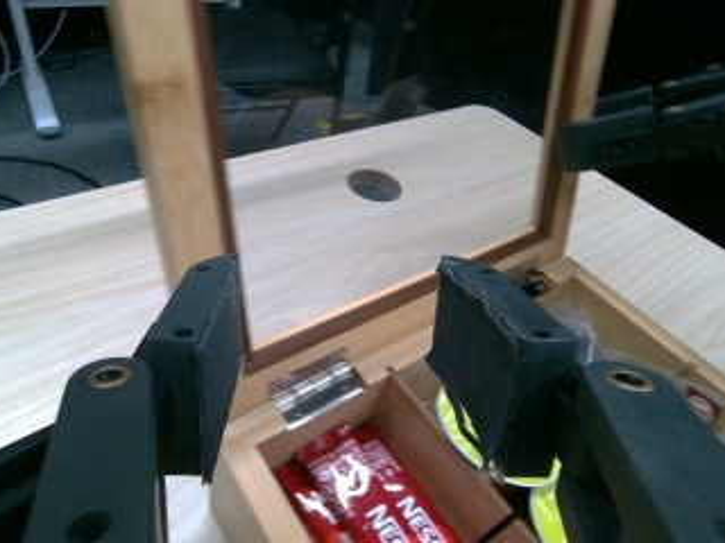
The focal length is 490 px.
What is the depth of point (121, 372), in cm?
7.6
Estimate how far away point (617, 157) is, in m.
0.22
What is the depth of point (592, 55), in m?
0.23
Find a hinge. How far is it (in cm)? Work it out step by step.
Pixel: (318, 381)
Edge pixels: (306, 368), (327, 410)
Size in pixels = sqrt((327 - 306)^2 + (410 - 368)^2) = 47 px
Physical size: about 1.9 cm
Depth = focal length * physical size / size in pixels = 490 * 1.9 / 47 = 19.8 cm
